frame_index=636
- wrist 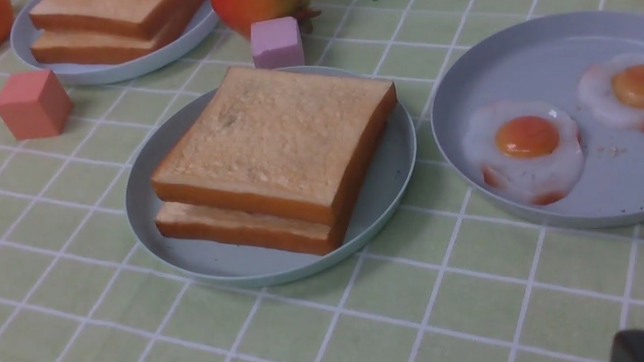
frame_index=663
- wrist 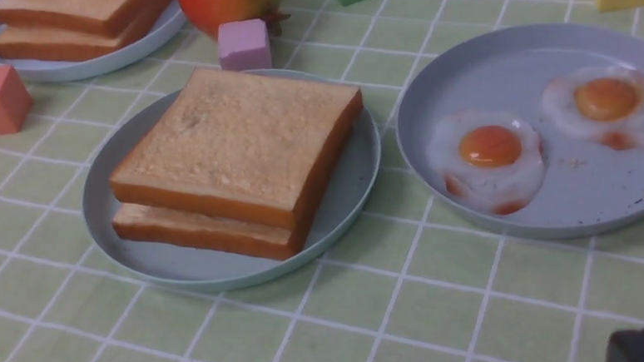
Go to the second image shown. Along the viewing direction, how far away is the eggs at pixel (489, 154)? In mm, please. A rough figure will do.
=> 454 millimeters
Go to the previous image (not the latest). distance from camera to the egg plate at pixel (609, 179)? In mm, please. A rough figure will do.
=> 428 millimeters
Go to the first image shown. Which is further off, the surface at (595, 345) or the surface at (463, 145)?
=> the surface at (463, 145)
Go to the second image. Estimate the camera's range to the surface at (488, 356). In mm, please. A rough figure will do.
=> 371 millimeters
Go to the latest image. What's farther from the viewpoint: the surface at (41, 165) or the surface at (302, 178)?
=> the surface at (41, 165)
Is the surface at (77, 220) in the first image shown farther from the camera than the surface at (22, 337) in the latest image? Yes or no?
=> yes
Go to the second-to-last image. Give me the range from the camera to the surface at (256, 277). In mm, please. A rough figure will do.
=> 409 millimeters
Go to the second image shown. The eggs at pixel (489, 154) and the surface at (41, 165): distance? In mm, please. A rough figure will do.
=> 306 millimeters
